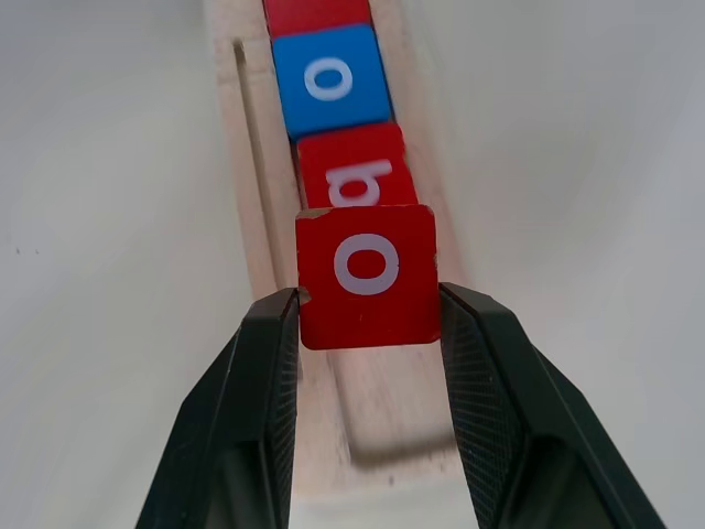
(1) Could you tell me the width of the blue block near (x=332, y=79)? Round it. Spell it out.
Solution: Three centimetres
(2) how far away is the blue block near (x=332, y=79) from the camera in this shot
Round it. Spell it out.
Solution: Fourteen centimetres
